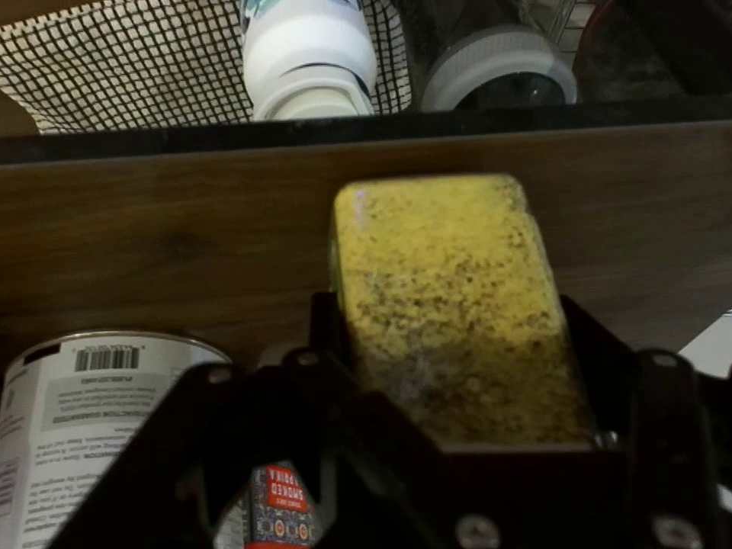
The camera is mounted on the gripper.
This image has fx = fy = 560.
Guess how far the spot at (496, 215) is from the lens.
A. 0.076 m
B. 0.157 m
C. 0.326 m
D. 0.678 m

B.

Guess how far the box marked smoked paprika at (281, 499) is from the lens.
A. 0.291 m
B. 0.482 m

A.

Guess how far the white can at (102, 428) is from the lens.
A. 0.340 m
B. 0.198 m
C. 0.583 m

B.

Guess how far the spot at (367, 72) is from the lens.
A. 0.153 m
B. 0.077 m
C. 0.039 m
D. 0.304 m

D.

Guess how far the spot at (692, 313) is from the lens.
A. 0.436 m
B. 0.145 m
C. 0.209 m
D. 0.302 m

D.

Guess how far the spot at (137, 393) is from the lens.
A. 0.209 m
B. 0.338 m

A.

